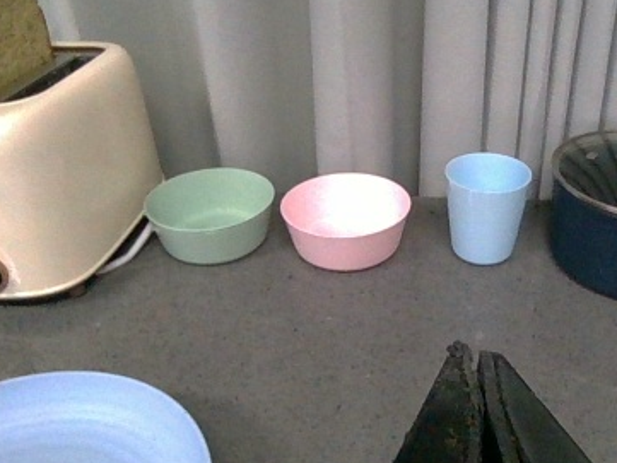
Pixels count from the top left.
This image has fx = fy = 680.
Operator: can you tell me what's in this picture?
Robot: a grey surface in front of pale curtains holds a toaster with bread in it, a green bowl, a pink bowl, a light blue cup, a dark blue pot and a pale plate, with a dark gripper poking in at the bottom.
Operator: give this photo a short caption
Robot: pastel dishes and kitchen things set out in front of a curtain.
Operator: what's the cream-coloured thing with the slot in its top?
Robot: a toaster
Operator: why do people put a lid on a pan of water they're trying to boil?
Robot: it keeps the heat in so the water boils faster.
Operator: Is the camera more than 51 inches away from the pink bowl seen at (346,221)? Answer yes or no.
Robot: no
